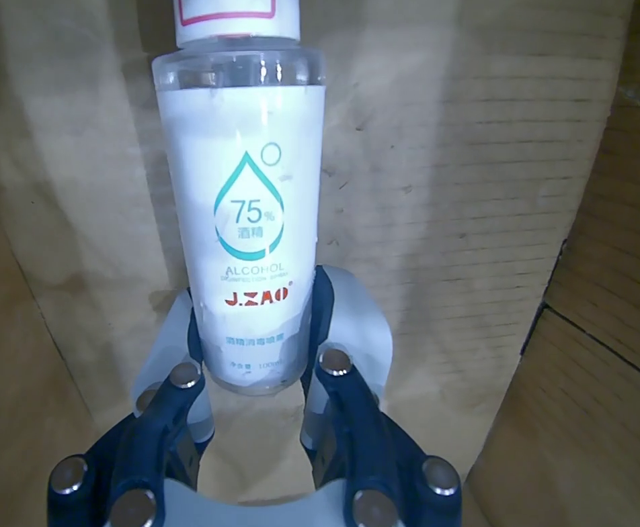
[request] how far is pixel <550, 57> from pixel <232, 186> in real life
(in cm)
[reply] 12.6
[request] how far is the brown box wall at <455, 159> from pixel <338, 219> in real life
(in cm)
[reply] 4.9
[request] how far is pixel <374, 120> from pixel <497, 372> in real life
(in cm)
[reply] 15.7
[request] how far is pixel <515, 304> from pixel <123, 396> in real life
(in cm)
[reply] 20.5
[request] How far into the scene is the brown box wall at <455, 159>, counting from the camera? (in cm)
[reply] 13.2
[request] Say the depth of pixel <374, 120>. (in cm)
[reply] 11.9
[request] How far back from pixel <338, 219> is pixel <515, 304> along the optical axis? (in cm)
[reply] 4.0
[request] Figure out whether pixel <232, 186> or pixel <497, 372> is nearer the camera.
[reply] pixel <232, 186>
